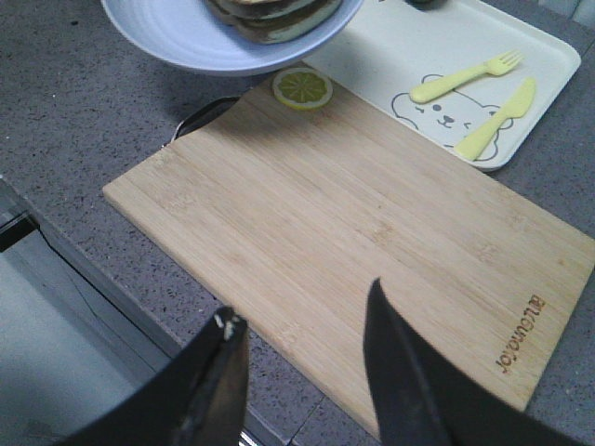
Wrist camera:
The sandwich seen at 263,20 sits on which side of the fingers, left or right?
left
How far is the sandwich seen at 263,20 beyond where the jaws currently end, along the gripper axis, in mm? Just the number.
312
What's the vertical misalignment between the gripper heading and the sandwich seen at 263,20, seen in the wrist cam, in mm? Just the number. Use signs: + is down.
-85
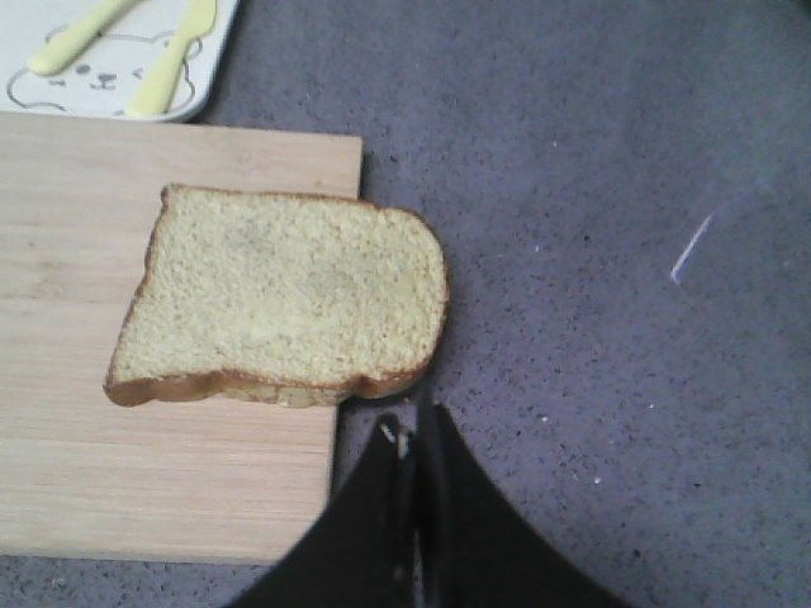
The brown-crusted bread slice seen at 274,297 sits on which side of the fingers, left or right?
left
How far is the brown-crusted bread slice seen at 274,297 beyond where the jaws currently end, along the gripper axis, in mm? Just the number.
168
